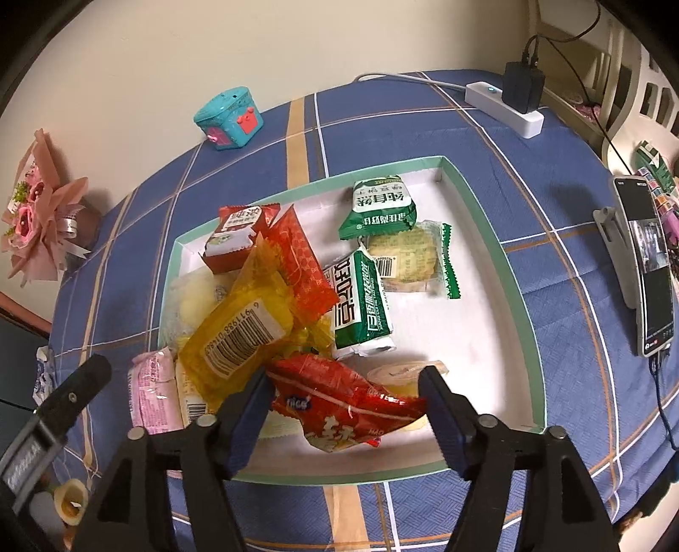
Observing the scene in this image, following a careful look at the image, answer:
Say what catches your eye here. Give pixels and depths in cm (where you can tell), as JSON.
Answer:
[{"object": "red packet", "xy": [348, 407], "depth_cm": 9.8}, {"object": "teal box", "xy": [229, 119], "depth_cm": 28.3}, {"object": "stand", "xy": [619, 263]}, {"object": "small yellow cup", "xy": [70, 501]}, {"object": "power strip", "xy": [505, 104], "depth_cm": 21.7}, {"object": "yellow packet", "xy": [242, 335], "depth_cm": 12.8}]

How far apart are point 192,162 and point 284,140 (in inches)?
8.05

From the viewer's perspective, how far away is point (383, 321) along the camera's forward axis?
0.15 metres

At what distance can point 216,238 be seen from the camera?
187 millimetres

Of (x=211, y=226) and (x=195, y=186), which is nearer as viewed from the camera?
(x=211, y=226)

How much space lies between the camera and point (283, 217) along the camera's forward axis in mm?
216

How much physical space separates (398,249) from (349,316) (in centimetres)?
6.6

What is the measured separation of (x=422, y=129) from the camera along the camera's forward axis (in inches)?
10.07

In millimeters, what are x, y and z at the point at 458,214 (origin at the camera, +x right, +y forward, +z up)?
(97, 200, 72)

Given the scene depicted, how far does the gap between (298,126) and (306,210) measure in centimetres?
17.9

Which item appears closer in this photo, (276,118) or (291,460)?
(291,460)

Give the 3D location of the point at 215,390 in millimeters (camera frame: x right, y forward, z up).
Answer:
(-80, 142, -57)

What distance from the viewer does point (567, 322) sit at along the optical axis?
14.9 cm

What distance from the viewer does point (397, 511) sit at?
0.13 m

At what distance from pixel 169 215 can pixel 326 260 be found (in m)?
0.28

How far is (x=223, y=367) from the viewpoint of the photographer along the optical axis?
0.13 meters

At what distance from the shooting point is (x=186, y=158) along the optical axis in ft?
1.26

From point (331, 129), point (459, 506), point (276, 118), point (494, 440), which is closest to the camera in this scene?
point (494, 440)
